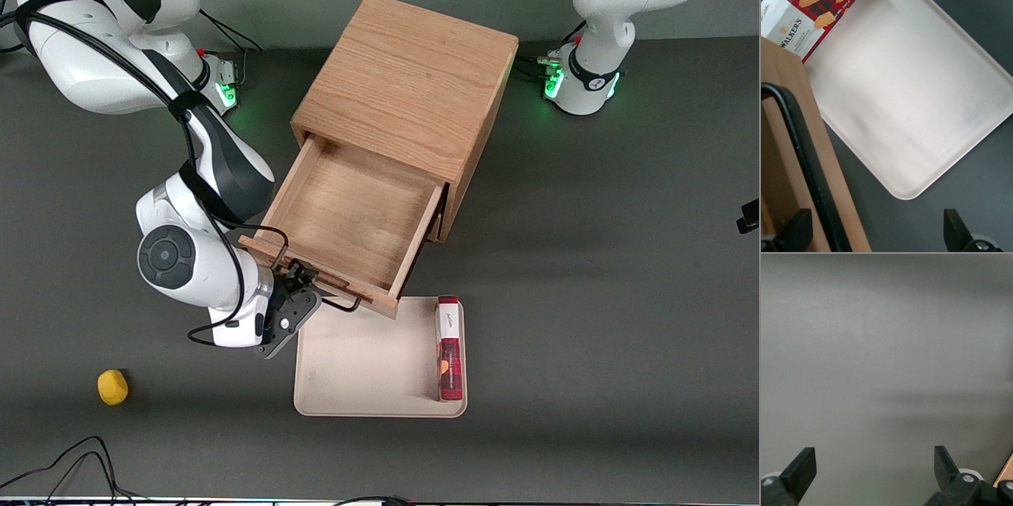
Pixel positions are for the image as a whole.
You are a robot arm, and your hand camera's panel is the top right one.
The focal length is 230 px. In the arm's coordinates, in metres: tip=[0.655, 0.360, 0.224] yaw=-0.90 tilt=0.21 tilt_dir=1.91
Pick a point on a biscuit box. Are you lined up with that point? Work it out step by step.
Biscuit box: pixel (796, 22)
Spot straight below the gripper: (911, 158)
Offset right in the image ≈ -0.161 m
Offset up in the image ≈ 0.215 m
Image right, in the arm's axes = (cos(yaw), sin(yaw)) = (cos(-0.90), sin(-0.90)) = (0.622, -0.783)
Image up, in the arm's axes = (-sin(yaw), cos(yaw)) = (0.783, 0.622)
Move = offset right · image right + offset up · image up = -0.161 · (0.622, -0.783) + 0.215 · (0.783, 0.622) = (0.068, 0.260) m
Target = tip + move = (0.655, 0.360) + (0.068, 0.260) = (0.723, 0.620) m
Distance to move = √(0.068² + 0.260²) = 0.269 m
Lined up (within 0.02 m)? 0.269 ≥ 0.02, so no
